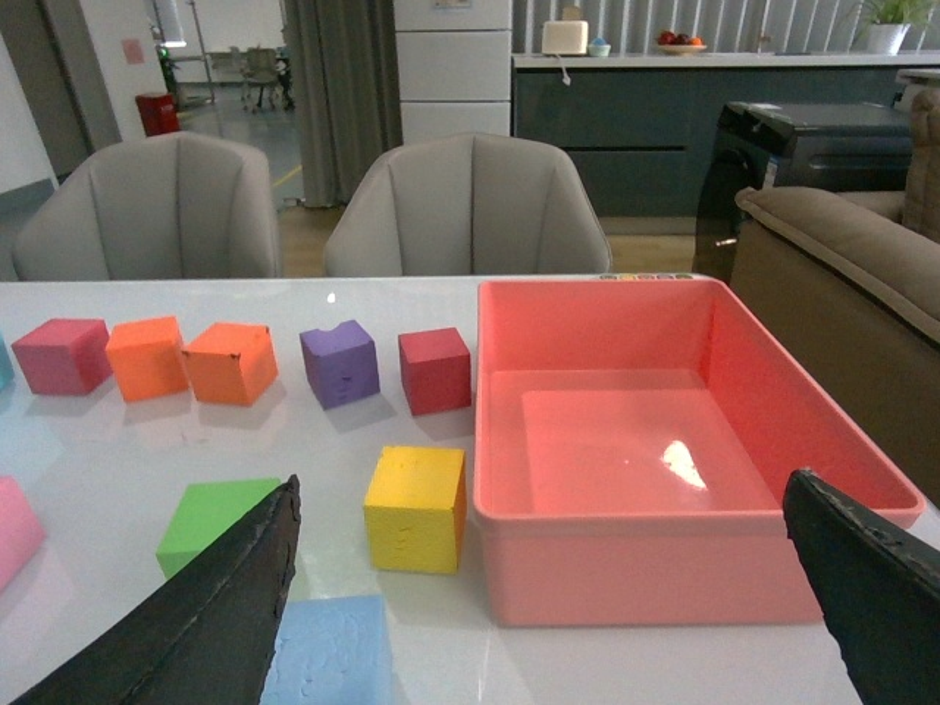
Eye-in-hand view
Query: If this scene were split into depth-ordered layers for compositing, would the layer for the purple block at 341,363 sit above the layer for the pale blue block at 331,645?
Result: No
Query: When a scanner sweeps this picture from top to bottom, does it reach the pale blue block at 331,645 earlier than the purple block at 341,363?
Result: No
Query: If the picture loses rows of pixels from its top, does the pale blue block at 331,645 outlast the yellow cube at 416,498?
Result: Yes
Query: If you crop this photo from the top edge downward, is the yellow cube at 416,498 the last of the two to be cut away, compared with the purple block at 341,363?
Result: Yes
